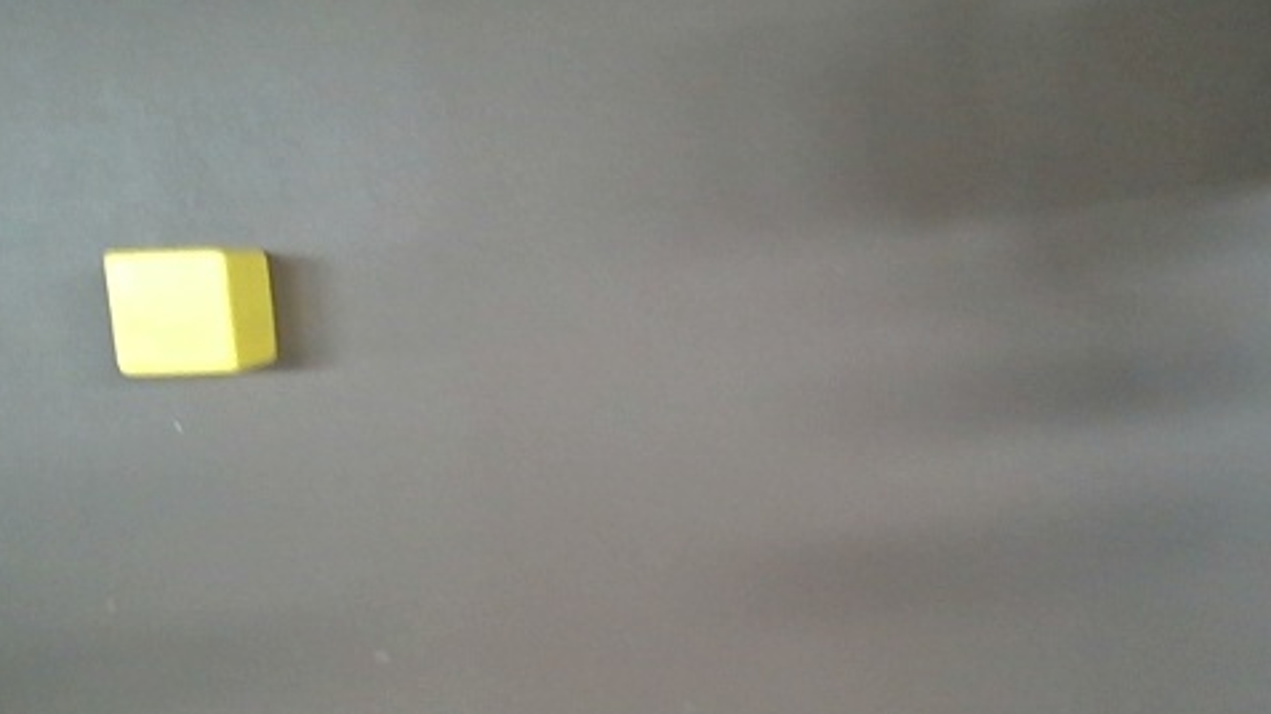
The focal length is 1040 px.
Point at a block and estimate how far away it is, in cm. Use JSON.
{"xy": [190, 310], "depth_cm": 41.4}
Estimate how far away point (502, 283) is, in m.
0.470
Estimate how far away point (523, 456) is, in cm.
48.6
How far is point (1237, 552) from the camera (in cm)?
51.0
